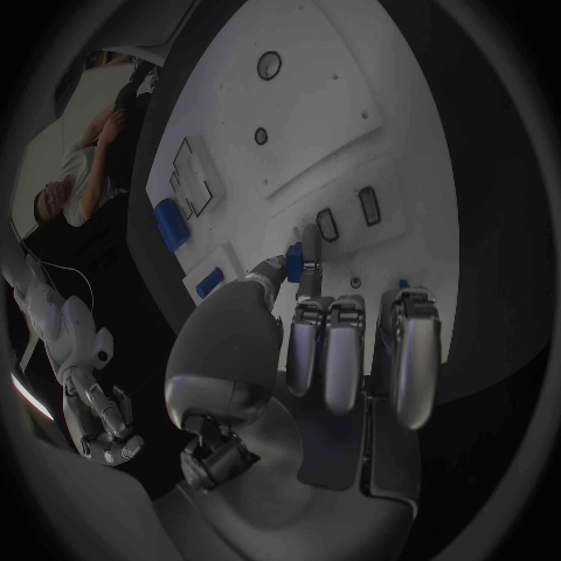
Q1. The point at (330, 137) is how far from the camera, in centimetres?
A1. 9.4 cm

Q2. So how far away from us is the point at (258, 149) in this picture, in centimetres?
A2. 11.9 cm

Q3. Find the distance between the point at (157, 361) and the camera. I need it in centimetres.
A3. 102.0 cm

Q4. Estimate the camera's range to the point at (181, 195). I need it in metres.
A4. 0.176 m

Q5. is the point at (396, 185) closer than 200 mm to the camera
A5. yes

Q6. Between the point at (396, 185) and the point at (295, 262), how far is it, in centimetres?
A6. 9.2 cm

